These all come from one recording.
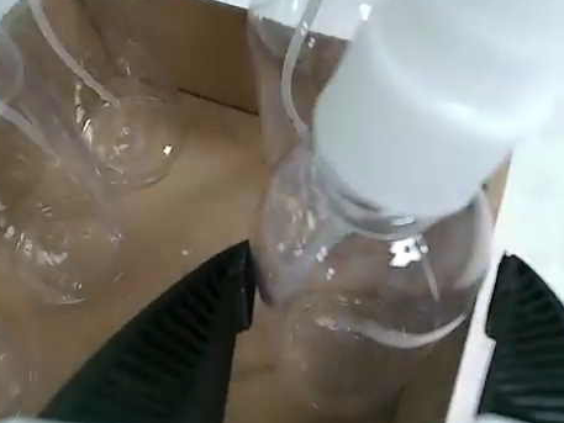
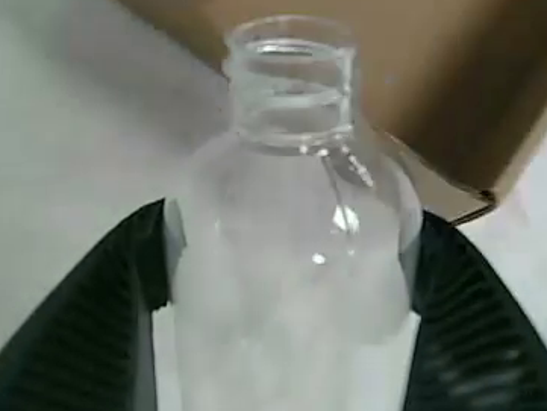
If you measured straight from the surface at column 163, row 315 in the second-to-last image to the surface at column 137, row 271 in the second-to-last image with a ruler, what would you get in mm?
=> 91 millimeters.
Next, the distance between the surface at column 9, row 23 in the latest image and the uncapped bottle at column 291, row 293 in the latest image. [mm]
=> 161 millimeters.
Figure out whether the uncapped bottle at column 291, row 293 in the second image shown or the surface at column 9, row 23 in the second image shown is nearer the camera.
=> The uncapped bottle at column 291, row 293 in the second image shown.
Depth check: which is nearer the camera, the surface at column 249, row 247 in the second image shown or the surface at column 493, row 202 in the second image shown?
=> The surface at column 249, row 247 in the second image shown.
